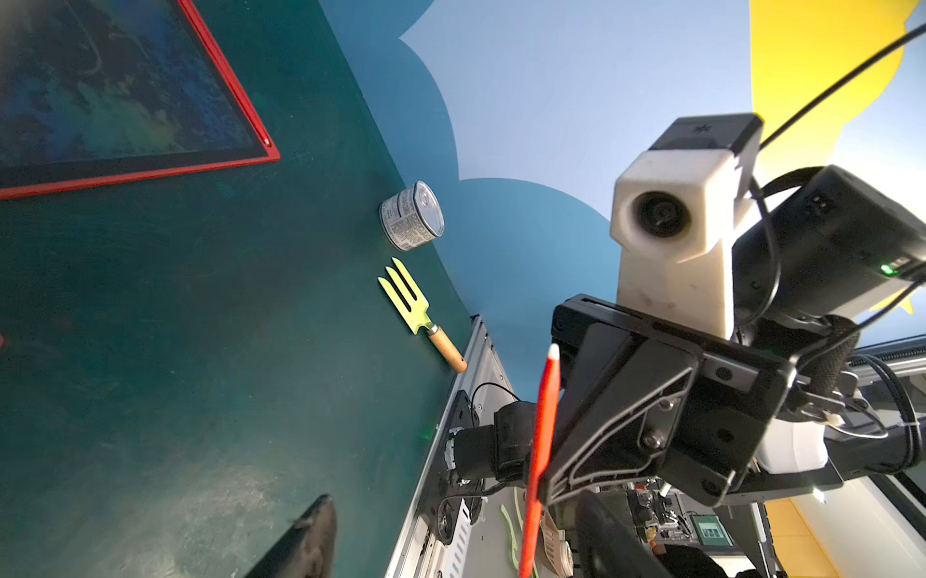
The labelled can located at <410, 211> is located 37.0 cm from the end effector's fingertips.
